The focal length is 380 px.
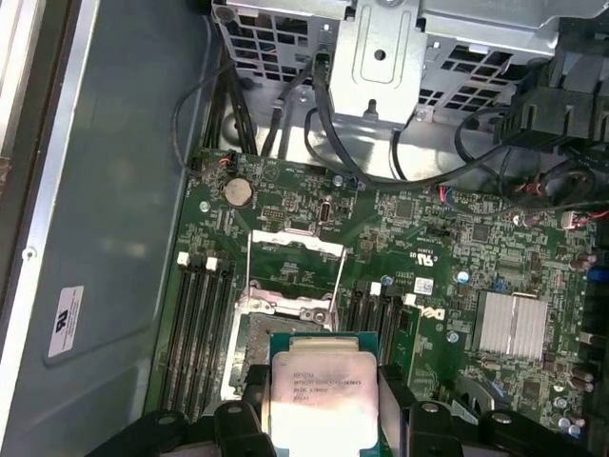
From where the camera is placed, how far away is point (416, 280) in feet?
0.898

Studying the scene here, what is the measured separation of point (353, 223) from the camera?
27.8 centimetres

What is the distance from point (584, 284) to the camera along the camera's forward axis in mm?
272

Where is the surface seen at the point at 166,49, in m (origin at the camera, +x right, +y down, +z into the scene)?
(-0.076, -0.103, 0.212)

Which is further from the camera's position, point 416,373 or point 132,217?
point 416,373

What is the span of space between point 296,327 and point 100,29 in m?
0.206

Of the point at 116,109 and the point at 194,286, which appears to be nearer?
the point at 116,109

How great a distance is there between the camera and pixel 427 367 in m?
0.270

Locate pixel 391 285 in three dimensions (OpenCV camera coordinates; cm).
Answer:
(6.3, 3.7, 26.7)

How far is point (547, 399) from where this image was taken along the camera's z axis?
0.267 m

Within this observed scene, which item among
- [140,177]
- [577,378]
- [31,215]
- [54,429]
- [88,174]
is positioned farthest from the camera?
[577,378]

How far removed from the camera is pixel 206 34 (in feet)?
0.900

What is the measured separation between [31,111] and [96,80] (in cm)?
2.6

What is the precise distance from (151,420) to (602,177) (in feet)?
1.043

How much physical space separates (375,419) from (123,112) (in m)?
0.174

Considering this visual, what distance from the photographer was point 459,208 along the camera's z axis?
0.278 meters

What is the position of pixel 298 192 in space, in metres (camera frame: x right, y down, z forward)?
(-0.003, -0.030, 0.281)

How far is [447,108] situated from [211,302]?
230mm

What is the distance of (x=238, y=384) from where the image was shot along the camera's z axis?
0.269m

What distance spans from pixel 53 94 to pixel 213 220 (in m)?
0.153

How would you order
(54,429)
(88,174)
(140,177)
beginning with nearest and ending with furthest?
(88,174) < (54,429) < (140,177)

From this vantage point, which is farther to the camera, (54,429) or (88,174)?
(54,429)

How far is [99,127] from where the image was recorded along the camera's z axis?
0.154 metres
